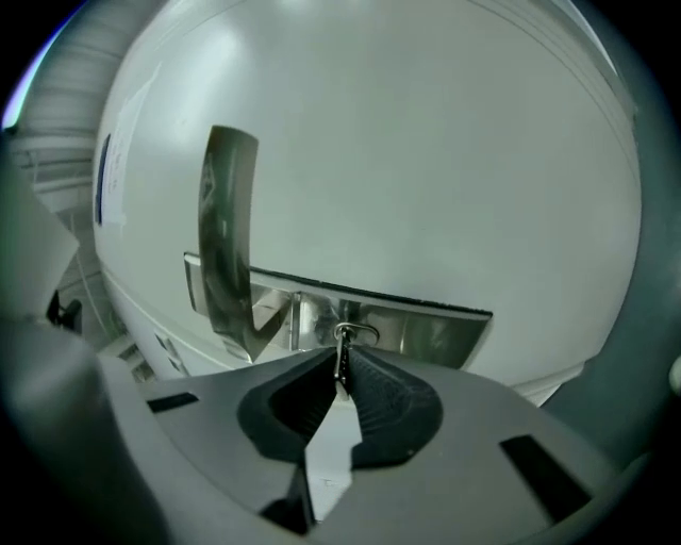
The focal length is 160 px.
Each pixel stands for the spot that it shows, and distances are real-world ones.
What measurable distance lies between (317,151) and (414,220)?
0.304ft

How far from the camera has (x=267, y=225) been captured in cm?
12.9

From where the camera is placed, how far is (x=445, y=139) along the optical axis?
0.092 metres

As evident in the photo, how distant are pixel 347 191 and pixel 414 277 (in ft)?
0.288

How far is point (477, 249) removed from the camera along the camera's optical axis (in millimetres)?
113

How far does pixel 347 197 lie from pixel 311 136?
0.192 ft

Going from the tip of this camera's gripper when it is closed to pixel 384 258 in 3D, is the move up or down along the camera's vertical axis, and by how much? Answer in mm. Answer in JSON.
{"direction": "up", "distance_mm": 62}

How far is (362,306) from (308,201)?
3.73 inches

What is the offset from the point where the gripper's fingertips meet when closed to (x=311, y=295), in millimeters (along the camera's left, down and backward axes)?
(18, -31, -23)

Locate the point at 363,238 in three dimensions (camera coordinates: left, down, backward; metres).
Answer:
(-0.017, -0.023, -0.124)

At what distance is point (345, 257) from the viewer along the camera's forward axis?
0.129 meters

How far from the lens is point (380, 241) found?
0.402 feet

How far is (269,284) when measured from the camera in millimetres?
131

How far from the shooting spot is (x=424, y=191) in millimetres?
107

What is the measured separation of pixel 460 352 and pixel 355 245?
0.157m

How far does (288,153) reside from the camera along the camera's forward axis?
4.35 inches

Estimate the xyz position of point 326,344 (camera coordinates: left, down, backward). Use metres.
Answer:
(0.015, 0.073, -0.146)

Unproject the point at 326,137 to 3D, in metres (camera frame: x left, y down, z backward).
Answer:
(0.012, -0.102, -0.104)

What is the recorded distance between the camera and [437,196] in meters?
0.107

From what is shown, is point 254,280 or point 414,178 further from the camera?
point 254,280

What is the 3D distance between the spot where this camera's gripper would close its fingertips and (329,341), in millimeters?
42

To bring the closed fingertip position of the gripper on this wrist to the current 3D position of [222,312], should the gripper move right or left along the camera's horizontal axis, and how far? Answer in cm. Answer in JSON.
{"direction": "left", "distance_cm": 7.8}

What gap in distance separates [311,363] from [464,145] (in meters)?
0.191

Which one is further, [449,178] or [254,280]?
[254,280]
